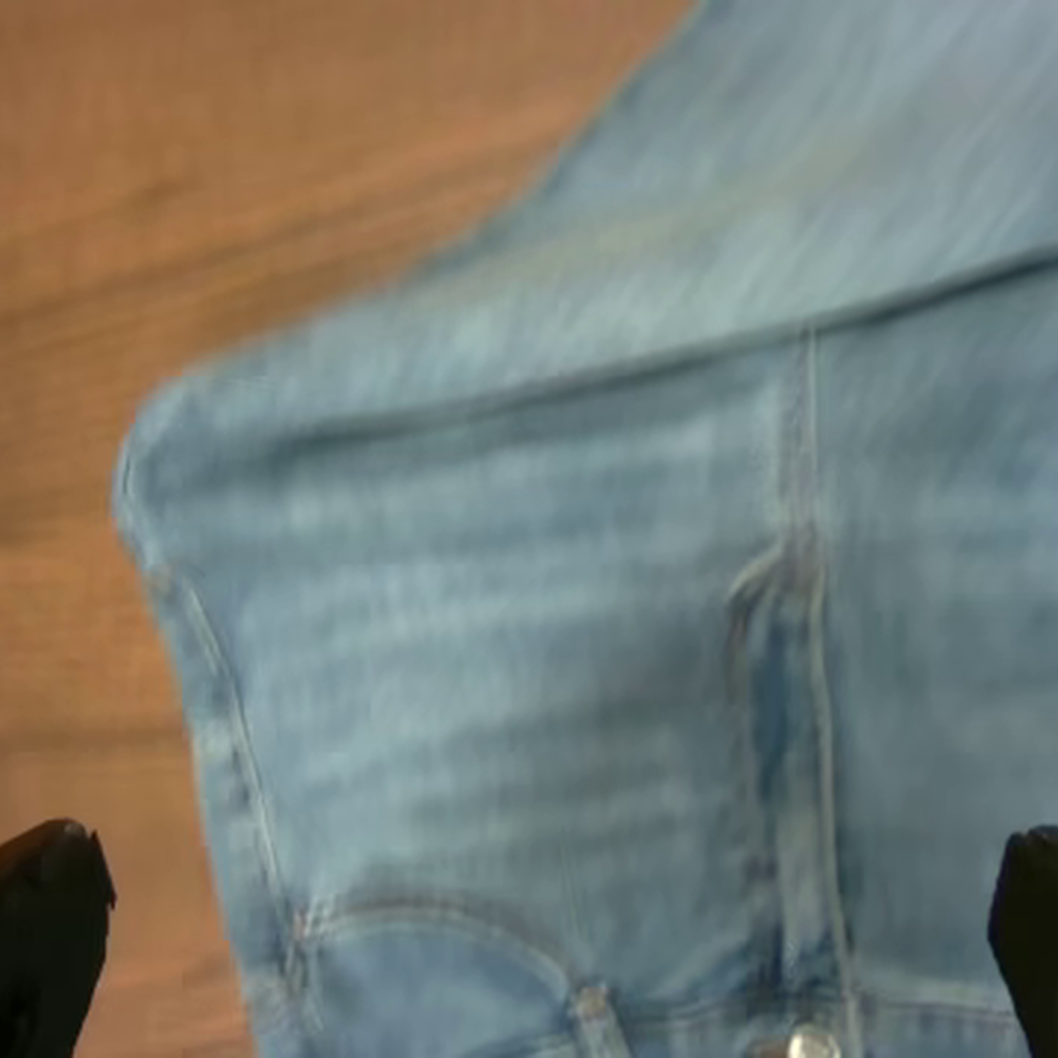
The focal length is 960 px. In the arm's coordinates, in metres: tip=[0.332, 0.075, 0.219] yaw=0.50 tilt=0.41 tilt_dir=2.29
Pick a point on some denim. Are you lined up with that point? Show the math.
Denim: at (868, 509)
Where the gripper would land: (618, 612)
Gap right in the picture ≈ 0.082 m
Gap up in the picture ≈ 0.036 m
Picture right, in the arm's axes = (cos(yaw), sin(yaw)) = (cos(0.50), sin(0.50)) = (0.878, 0.479)
Picture up, in the arm's axes = (-sin(yaw), cos(yaw)) = (-0.479, 0.878)
Move = gap right · picture right + gap up · picture up = 0.082 · (0.878, 0.479) + 0.036 · (-0.479, 0.878) = (0.055, 0.071) m
Target = tip + move = (0.332, 0.075) + (0.055, 0.071) = (0.387, 0.146) m
Distance to move = √(0.055² + 0.071²) = 0.090 m
Lined up (within 0.02 m)? 0.090 ≥ 0.02, so no
